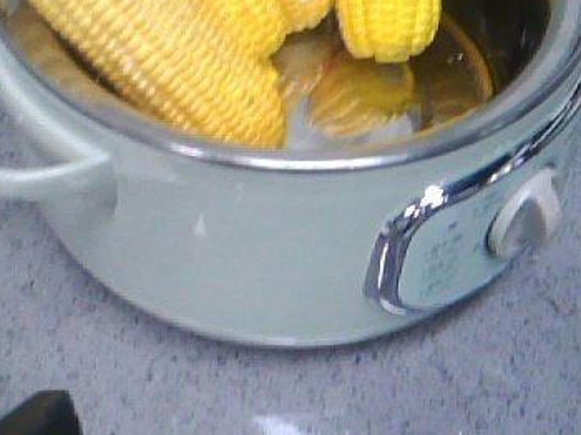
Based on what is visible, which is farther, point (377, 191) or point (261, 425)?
point (261, 425)

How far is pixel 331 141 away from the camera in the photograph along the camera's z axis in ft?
1.32

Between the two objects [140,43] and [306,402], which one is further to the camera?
[306,402]

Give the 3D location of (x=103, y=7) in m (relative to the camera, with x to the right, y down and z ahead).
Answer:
(-0.064, -0.073, 0.291)

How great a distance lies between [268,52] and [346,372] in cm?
14.6

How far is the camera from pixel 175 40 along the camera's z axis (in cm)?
30.4

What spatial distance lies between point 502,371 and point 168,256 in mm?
162

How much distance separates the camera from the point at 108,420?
1.138 feet

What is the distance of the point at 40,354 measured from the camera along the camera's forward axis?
1.195 ft

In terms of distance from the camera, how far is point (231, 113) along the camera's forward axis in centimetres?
32.2

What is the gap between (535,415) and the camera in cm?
35.1

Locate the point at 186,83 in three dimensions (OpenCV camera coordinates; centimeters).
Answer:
(-3.9, -5.0, 31.2)

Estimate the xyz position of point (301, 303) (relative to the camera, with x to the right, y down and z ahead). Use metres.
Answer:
(0.004, 0.032, 0.307)

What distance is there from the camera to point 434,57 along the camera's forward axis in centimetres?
40.8

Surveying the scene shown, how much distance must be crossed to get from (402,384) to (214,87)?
15.2cm

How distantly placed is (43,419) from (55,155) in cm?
19.1

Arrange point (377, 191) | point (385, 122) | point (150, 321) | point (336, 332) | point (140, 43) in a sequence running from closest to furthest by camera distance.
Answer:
point (377, 191) → point (140, 43) → point (336, 332) → point (150, 321) → point (385, 122)

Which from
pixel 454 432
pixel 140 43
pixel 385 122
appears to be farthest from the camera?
pixel 385 122

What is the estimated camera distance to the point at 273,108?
0.34 meters

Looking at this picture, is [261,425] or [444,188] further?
[261,425]

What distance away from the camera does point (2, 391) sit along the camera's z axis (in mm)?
354

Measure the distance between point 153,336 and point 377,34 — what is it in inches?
6.70
